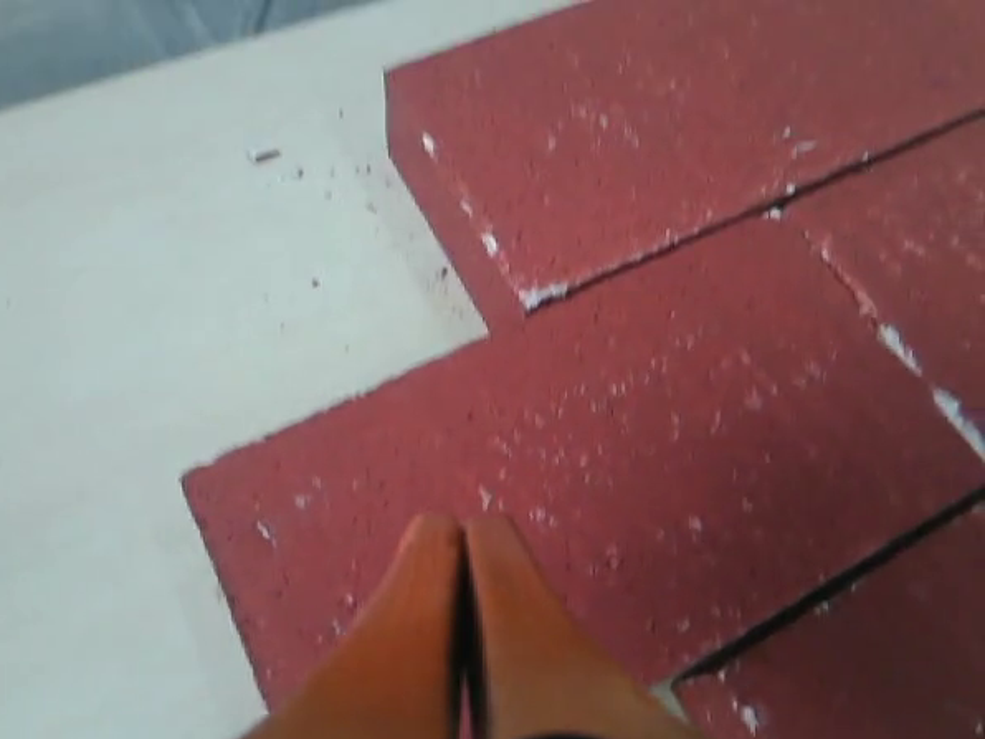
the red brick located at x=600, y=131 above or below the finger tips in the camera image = above
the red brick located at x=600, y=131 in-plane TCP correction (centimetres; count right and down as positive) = 5.8, -4.2
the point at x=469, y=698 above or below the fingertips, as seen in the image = below
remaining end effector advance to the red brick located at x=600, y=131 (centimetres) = 24.2
